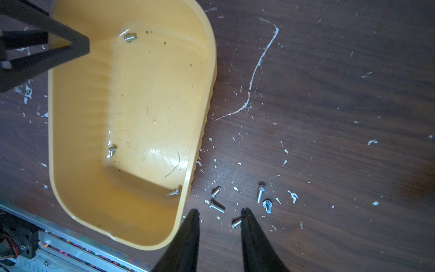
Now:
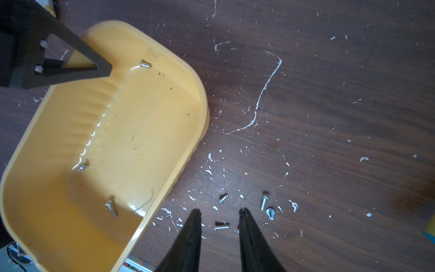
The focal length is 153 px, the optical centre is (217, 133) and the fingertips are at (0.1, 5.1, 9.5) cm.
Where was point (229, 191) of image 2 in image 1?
[222, 183]
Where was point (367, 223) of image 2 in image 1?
[373, 213]
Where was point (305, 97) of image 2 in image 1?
[306, 73]
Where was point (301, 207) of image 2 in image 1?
[301, 198]
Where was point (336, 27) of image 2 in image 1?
out of view
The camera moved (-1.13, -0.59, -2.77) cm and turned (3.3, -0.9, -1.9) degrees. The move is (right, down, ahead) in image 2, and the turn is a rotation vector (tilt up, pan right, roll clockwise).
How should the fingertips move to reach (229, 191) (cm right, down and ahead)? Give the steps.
Match in image 1: (222, 183)
Lens distortion: small
Corrected for the turn = (222, 183) rotated by (-3.3, 0.9, 1.9) degrees = (223, 193)
Disparity in x = 223 - 229 = -6 px, too small to triangulate
Depth by eye ≈ 23.7 cm
Right of the camera ≈ 2.0 cm
Down from the camera ≈ 8.4 cm
Offset = (right, down, depth) - fingertips = (2.0, 8.4, 23.7) - (0.1, 5.1, 9.5) = (1.9, 3.3, 14.2) cm
Would the fingertips close on that exact spot? no
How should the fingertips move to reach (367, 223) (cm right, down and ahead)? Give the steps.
Match in image 1: (373, 213)
Lens distortion: small
Corrected for the turn = (373, 213) rotated by (-3.3, 0.9, 1.9) degrees = (380, 232)
Disparity in x = 380 - 367 = 13 px
Pixels from centre = 380 - 217 = 163 px
Depth = (focal length * move right - pixels from centre * move ahead) / disparity = (153 * (-1.13) - 163 * (-2.77)) / 13 = (-172.89 - (-451.51)) / 13 = 278.62 / 13 = 21.4 cm
Right of the camera ≈ 21.1 cm
Down from the camera ≈ 11.8 cm
Offset = (right, down, depth) - fingertips = (21.1, 11.8, 21.4) - (0.1, 5.1, 9.5) = (21.0, 6.7, 11.9) cm
Would the fingertips close on that exact spot? no
